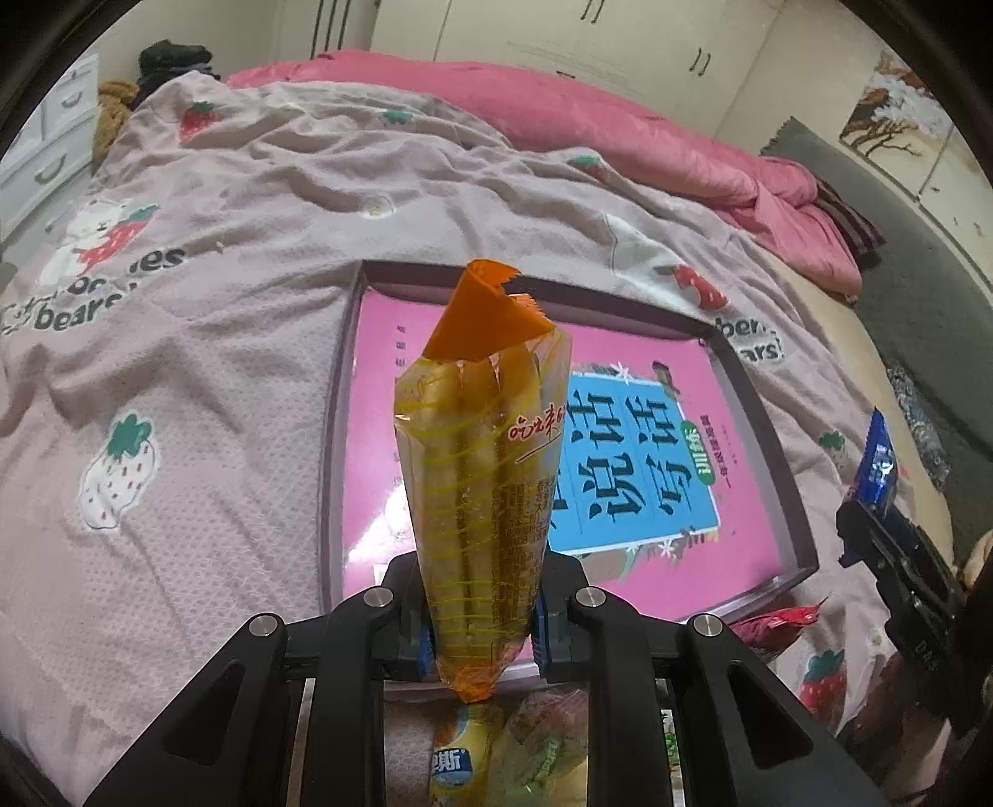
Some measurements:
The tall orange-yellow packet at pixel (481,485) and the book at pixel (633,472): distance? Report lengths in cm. 17.9 centimeters
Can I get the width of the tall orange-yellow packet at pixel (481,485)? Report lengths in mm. 26 millimeters
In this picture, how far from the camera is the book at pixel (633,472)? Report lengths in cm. 21.5 centimeters
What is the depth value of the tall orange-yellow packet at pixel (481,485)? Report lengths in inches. 2.4 inches
